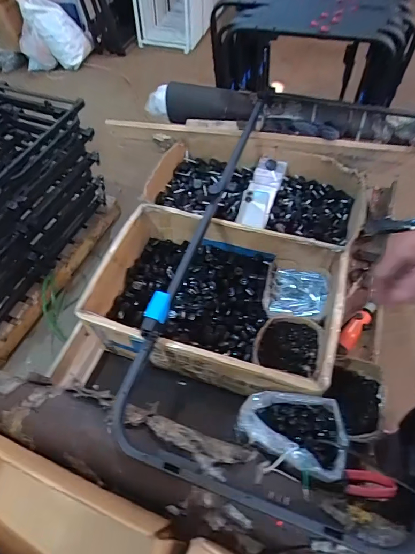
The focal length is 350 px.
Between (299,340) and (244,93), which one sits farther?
(244,93)

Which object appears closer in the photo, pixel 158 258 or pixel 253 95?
pixel 158 258

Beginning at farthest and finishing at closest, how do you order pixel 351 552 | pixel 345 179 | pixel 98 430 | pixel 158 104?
pixel 158 104, pixel 345 179, pixel 98 430, pixel 351 552

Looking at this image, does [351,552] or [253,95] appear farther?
[253,95]

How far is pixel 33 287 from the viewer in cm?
171.4

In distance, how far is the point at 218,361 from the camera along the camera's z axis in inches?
25.96

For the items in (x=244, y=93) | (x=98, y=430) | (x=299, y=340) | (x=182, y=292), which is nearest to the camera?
(x=98, y=430)

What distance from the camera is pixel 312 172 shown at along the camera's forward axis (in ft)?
3.446

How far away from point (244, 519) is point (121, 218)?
1.913 metres

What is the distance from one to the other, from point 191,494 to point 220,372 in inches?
8.73

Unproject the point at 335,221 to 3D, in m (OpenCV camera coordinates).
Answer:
(0.361, -0.158, 0.999)

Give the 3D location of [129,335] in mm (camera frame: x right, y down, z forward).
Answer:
(-154, 114, 693)

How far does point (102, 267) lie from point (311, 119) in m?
0.724

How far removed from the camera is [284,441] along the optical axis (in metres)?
0.603

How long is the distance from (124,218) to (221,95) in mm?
1253

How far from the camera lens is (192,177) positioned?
1114mm

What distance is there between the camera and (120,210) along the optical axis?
7.010ft

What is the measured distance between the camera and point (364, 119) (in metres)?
0.982

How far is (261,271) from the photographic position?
0.898m

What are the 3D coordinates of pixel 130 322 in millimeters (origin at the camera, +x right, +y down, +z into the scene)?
(-183, 108, 842)

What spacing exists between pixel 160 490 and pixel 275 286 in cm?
53.3

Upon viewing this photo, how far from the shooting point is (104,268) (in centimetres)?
78.4

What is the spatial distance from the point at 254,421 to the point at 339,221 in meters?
0.633
